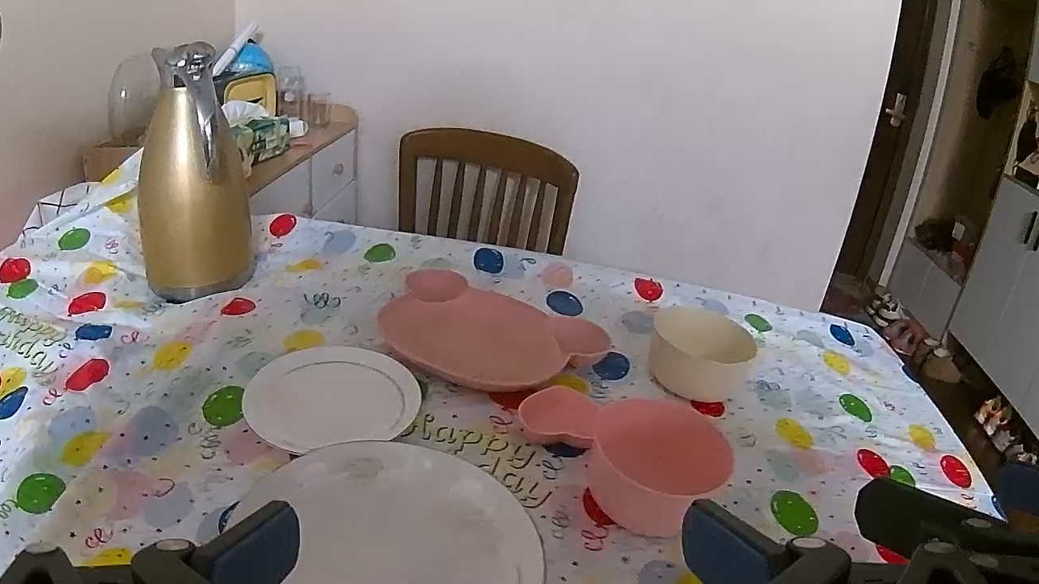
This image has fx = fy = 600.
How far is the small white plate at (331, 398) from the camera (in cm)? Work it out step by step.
Real size ≈ 16.0 cm
Edges: (242, 411), (418, 383)
Size in pixels = √((418 − 242)² + (411 − 383)²) = 178 px
Distance = focal length × real size / size in pixels = 600 × 16.0 / 178 = 53.9 cm
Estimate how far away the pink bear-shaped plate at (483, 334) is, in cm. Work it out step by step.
Real size ≈ 19.9 cm
Edges: (387, 302), (564, 368)
Size in pixels = √((564 − 387)² + (368 − 302)²) = 189 px
Distance = focal length × real size / size in pixels = 600 × 19.9 / 189 = 63.2 cm
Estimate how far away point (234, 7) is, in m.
1.24
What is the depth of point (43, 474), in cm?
37.9
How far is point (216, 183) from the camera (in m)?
0.59
